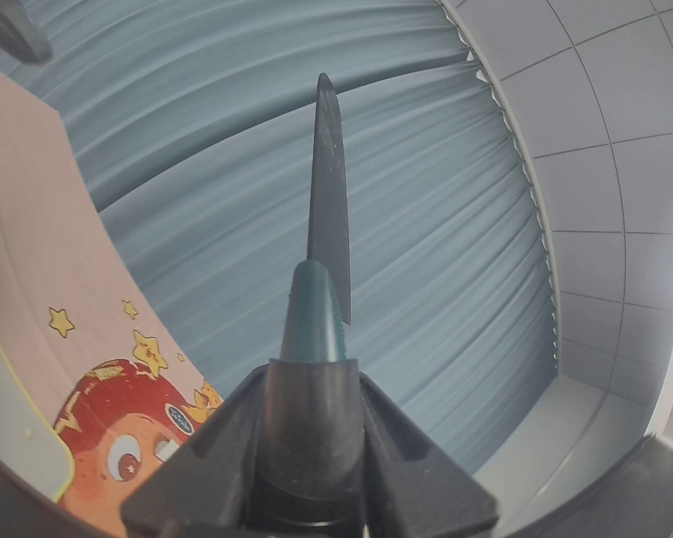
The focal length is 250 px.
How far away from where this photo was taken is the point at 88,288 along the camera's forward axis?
0.810ft

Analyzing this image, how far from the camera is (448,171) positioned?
126.8 cm

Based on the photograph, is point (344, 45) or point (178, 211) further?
point (344, 45)

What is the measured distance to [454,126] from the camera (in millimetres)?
1256

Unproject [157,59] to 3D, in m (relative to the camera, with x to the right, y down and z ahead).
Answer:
(-0.764, -0.902, 0.677)

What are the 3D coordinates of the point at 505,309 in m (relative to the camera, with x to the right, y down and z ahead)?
(1.209, 0.307, 1.604)

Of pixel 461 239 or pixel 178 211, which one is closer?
pixel 178 211

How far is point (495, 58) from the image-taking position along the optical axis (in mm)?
1192

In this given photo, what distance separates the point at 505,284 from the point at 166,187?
203.1 centimetres

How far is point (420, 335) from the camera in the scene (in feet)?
4.35

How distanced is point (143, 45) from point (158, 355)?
1306 mm

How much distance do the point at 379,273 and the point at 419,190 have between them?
0.48m

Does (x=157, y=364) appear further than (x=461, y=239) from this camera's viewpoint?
No

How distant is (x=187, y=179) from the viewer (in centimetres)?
78.6

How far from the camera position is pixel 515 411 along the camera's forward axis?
1.98 metres

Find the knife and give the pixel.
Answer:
[328, 194]

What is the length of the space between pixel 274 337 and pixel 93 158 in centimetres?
106.5

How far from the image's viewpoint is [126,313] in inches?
12.51
